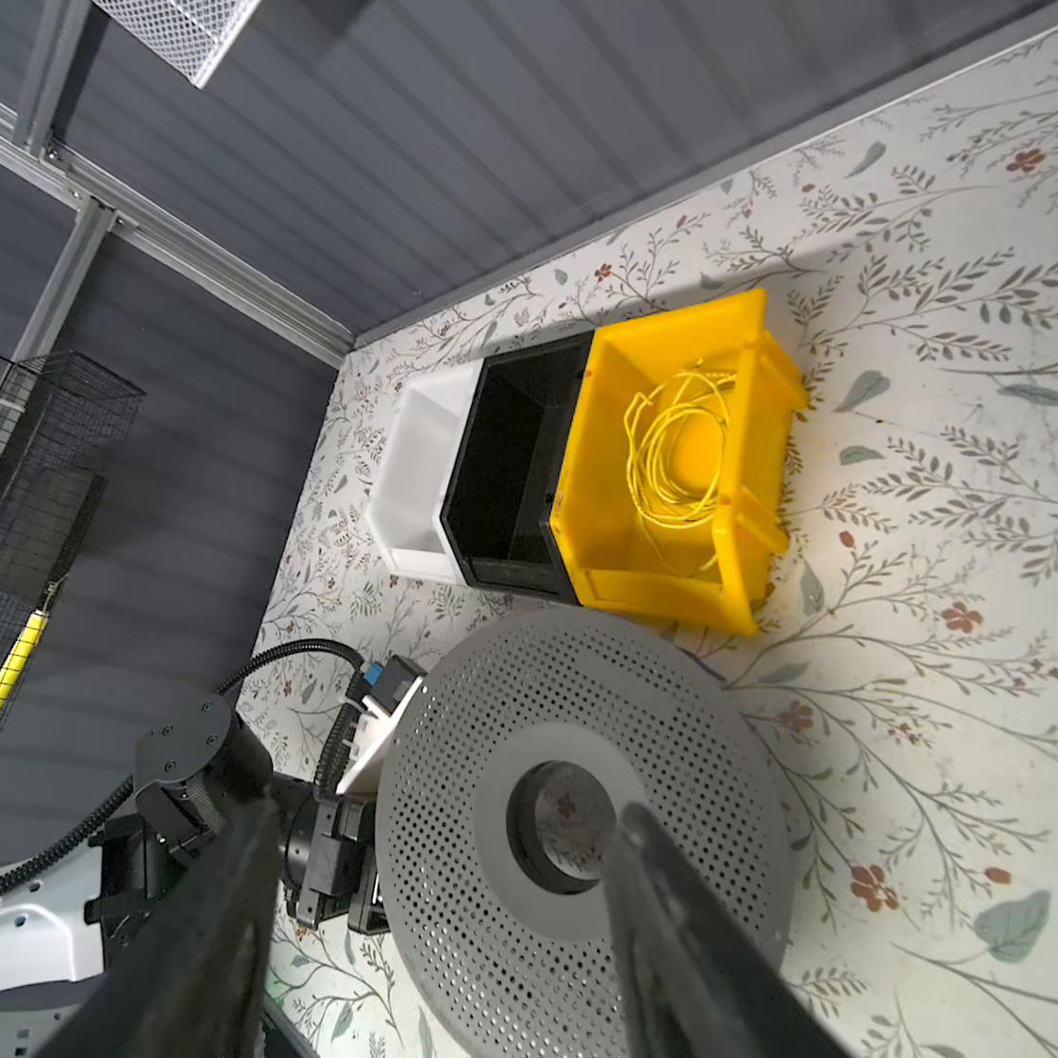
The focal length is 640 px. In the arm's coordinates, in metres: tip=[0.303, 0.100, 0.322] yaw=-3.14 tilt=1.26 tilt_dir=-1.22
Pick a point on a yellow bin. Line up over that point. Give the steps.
Yellow bin: pixel (713, 596)
Spot straight below the gripper: (967, 929)
Error right in the picture ≈ -0.052 m
Error up in the picture ≈ 0.149 m
Picture right, in the arm's axes = (cos(yaw), sin(yaw)) = (cos(-3.14), sin(-3.14)) = (-1.000, -0.002)
Picture up, in the arm's axes = (-sin(yaw), cos(yaw)) = (0.002, -1.000)
Move = error right × picture right + error up × picture up = -0.052 × (-1.000, -0.002) + 0.149 × (0.002, -1.000) = (0.052, -0.149) m
Goal = tip + move = (0.303, 0.100) + (0.052, -0.149) = (0.355, -0.049) m
Distance to move = √(0.052² + (-0.149)²) = 0.158 m
Lined up before the move (within 0.02 m)? 0.158 ≥ 0.02, so no
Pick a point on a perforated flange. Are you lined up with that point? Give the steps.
Perforated flange: pixel (562, 682)
Spot straight below the gripper: (967, 929)
Error right in the picture ≈ -0.110 m
Error up in the picture ≈ 0.099 m
Picture right, in the arm's axes = (cos(yaw), sin(yaw)) = (cos(-3.14), sin(-3.14)) = (-1.000, -0.002)
Picture up, in the arm's axes = (-sin(yaw), cos(yaw)) = (0.002, -1.000)
Move = error right × picture right + error up × picture up = -0.110 × (-1.000, -0.002) + 0.099 × (0.002, -1.000) = (0.110, -0.099) m
Goal = tip + move = (0.303, 0.100) + (0.110, -0.099) = (0.413, 0.001) m
Distance to move = √(0.110² + (-0.099)²) = 0.148 m
Lined up (within 0.02 m)? 0.148 ≥ 0.02, so no
